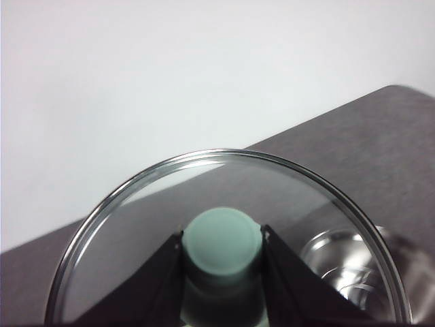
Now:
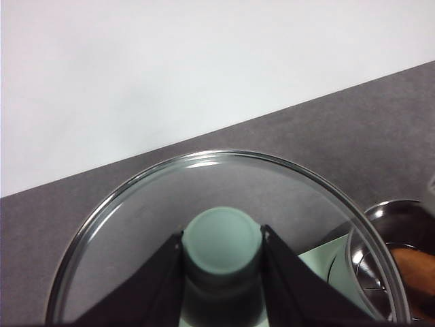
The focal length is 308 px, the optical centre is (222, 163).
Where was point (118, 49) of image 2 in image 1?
[78, 113]
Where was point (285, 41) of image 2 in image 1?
[235, 90]
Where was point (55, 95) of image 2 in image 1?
[21, 160]
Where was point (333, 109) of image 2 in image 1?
[290, 143]
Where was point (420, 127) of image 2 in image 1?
[370, 152]
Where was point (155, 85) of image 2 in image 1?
[118, 140]
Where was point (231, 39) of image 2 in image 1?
[184, 93]
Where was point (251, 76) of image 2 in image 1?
[208, 122]
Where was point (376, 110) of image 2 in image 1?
[329, 141]
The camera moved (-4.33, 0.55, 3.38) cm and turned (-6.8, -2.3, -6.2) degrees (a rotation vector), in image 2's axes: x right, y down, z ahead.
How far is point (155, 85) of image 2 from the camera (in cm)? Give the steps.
Match in image 1: (118, 140)
Lens distortion: small
Without the rotation = (118, 140) rotated by (6.8, 2.3, 6.2) degrees = (135, 93)
Disparity in x = 135 - 155 = -20 px
Pixels from centre = 135 - 222 = -87 px
Depth = (focal length · move right - pixels from centre · move ahead) / disparity = (308 · (-4.33) - (-87) · 3.38) / (-20) = (-1333.64 - (-294.06)) / (-20) = -1039.58 / (-20) = 52.0 cm
